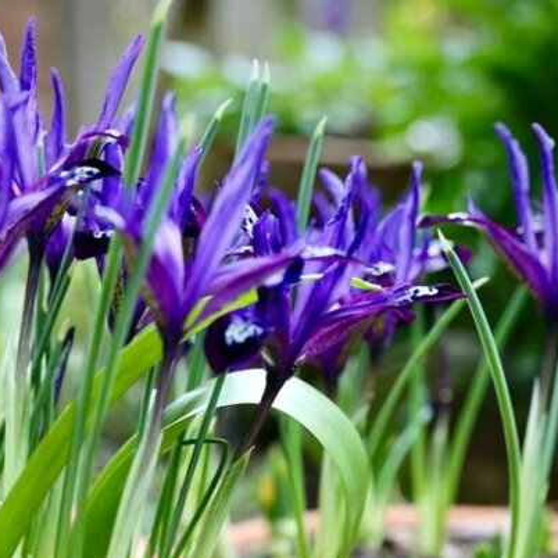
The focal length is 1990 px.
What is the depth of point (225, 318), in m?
0.627
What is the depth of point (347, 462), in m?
0.663
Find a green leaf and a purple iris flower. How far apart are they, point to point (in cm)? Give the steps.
Green leaf: at (18, 526), depth ≈ 63.8 cm
Purple iris flower: at (50, 138), depth ≈ 65.4 cm
Gap in the image plane ≈ 12.8 cm
Depth gap = 65.4 − 63.8 = 1.6 cm
Distance = √(gap in the image plane² + depth gap²) = √(12.8² + 1.6²) = 12.9 cm
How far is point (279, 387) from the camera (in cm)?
64.9
